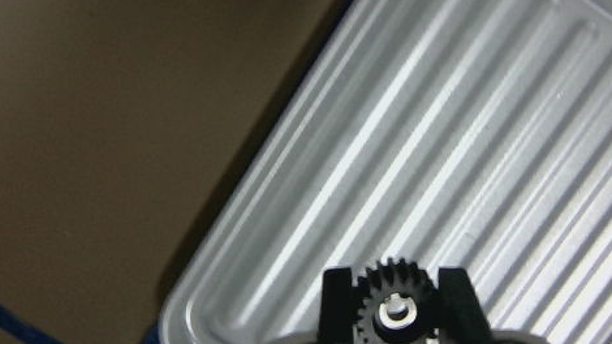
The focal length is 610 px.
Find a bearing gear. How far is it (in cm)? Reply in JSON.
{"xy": [395, 291], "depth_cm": 14.2}
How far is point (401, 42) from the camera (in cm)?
26.7
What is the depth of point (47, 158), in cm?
28.2
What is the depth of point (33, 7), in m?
0.274
